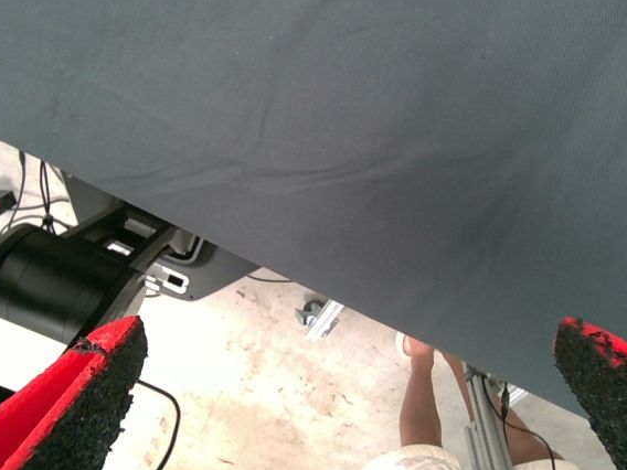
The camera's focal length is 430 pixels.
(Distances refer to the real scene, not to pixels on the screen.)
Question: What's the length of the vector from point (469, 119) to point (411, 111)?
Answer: 3.2 centimeters

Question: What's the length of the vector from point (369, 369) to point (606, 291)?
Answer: 119.8 centimeters

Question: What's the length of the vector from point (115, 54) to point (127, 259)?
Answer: 39.1 centimeters

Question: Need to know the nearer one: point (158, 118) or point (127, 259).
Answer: point (158, 118)

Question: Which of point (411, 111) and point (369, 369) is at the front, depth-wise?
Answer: point (411, 111)

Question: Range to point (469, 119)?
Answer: 22.8 centimeters

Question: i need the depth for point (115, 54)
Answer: 22.8 centimeters

